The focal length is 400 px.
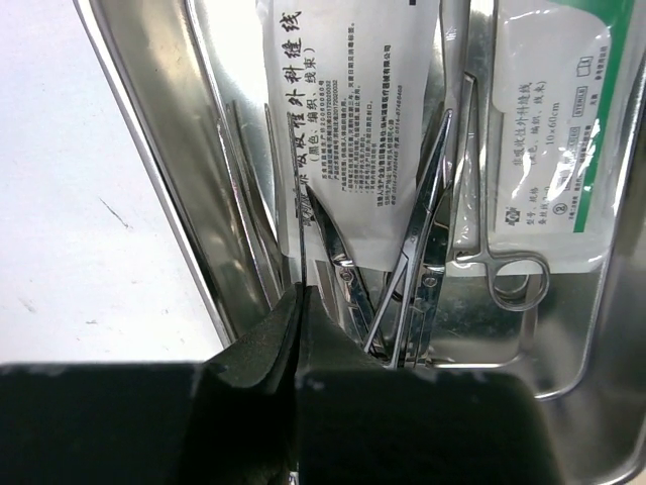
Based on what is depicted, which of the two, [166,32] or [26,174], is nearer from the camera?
[166,32]

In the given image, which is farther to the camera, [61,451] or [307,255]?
[307,255]

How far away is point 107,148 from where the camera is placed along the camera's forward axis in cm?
17.0

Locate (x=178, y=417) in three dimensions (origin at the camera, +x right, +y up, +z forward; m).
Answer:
(-0.012, -0.014, 0.032)

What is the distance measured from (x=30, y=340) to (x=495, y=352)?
0.280 metres

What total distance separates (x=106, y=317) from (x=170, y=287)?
55mm

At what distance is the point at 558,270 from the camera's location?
15.6cm

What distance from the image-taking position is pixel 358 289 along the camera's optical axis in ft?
0.585

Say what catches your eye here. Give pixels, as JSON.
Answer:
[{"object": "tray", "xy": [151, 121]}]

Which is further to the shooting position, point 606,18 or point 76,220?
point 76,220

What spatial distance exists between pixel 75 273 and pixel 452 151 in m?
0.202

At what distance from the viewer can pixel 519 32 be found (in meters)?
0.115

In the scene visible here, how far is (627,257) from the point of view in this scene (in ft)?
0.472

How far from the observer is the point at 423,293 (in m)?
0.171

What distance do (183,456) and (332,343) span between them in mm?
58

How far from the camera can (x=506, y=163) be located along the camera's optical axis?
0.136 metres

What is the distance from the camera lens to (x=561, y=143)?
0.129m

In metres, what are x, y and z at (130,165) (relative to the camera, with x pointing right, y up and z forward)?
(-0.083, 0.036, 0.172)
